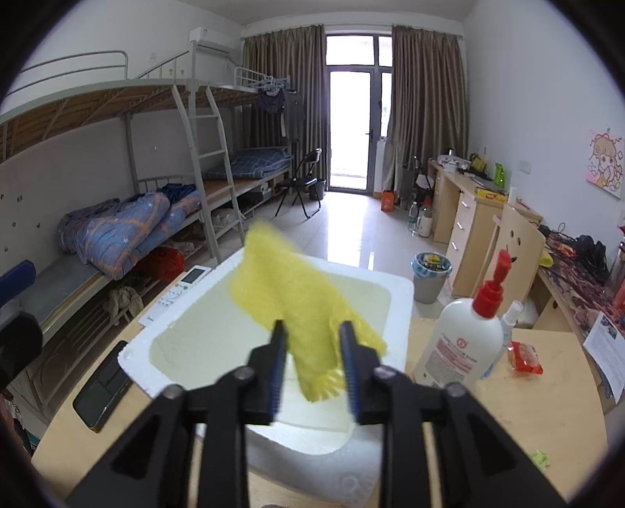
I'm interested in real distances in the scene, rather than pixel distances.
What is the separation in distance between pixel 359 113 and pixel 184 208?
9.004 feet

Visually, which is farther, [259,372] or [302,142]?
[302,142]

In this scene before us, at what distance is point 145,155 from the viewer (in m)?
1.847

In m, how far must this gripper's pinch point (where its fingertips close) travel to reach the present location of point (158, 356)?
0.111

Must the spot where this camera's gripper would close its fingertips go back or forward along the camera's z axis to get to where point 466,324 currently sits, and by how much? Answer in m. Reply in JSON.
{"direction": "forward", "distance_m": 0.053}

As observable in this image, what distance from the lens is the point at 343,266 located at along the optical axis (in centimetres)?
21.3

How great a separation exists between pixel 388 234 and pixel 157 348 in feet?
7.838

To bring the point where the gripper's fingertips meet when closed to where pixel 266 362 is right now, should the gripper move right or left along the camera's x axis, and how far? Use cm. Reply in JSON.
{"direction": "left", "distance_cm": 1.9}

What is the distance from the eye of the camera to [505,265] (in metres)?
0.148

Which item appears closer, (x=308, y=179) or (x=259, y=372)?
(x=259, y=372)

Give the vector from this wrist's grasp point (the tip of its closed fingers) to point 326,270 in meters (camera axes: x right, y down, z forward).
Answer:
(0.010, -0.032, 0.078)

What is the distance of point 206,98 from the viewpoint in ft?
5.776

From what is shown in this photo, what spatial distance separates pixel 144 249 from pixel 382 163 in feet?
10.200

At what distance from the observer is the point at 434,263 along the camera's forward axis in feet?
4.628

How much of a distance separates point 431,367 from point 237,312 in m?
0.216

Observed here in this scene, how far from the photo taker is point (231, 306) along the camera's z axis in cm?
20.1

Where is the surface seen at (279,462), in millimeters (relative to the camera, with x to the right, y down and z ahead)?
(-15, 86, 78)

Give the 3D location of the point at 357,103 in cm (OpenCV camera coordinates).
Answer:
(62.9, -231.2, 279.2)

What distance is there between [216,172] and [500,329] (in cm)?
303.0

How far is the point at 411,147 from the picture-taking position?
2697 mm

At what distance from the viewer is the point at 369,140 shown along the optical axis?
3.027 metres

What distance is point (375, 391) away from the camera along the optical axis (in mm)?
72

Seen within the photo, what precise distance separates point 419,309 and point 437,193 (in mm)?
1396

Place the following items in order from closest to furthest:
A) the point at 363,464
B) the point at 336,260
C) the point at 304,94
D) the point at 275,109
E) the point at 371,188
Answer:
the point at 363,464 → the point at 336,260 → the point at 275,109 → the point at 304,94 → the point at 371,188

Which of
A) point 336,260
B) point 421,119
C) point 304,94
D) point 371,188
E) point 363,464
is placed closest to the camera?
point 363,464

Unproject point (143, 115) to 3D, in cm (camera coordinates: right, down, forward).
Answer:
(-175.4, -155.7, 161.8)
